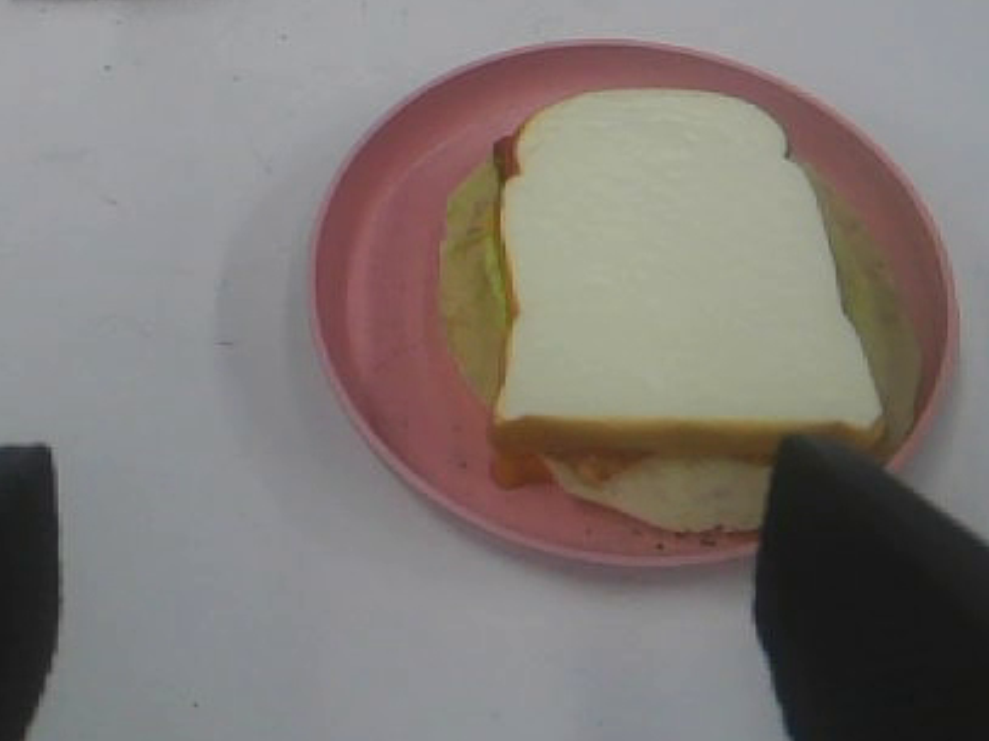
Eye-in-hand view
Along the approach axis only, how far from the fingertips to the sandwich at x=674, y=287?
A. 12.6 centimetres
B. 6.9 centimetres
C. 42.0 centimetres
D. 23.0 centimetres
D.
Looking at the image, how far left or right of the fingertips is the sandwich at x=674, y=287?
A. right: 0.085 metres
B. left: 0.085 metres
A.
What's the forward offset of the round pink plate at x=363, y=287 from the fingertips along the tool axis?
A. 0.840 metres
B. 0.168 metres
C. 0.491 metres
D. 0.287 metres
D.
